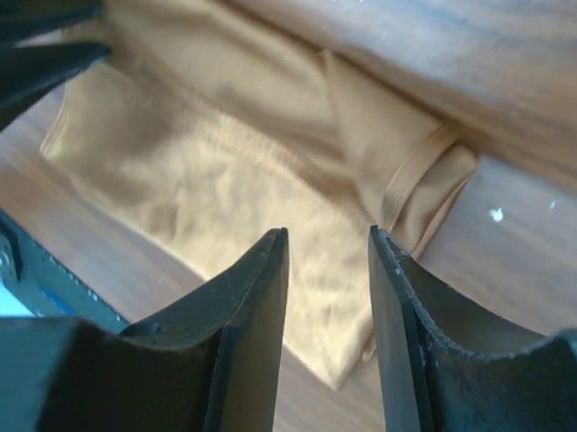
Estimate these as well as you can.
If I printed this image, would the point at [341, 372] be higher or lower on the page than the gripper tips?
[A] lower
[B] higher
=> [A] lower
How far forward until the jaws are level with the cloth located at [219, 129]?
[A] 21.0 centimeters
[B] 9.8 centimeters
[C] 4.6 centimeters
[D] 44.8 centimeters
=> [B] 9.8 centimeters
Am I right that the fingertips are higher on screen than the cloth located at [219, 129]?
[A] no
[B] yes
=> [A] no
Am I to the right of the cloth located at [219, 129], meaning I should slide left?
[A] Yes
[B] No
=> [A] Yes
